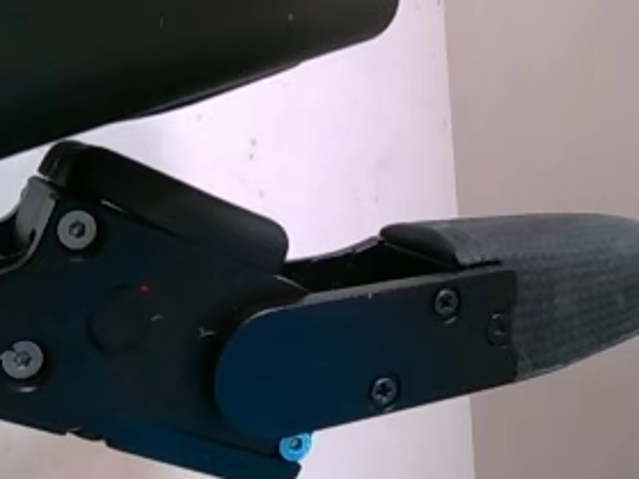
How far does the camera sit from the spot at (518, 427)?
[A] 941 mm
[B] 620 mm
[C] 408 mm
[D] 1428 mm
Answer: B
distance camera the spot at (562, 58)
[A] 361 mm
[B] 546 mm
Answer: B
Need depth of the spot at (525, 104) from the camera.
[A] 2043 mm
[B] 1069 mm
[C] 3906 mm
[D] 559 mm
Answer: D
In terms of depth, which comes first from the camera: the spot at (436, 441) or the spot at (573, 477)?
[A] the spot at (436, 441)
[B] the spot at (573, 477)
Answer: A
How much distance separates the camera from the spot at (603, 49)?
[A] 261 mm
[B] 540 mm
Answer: B
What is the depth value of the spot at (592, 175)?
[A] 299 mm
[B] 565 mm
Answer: B
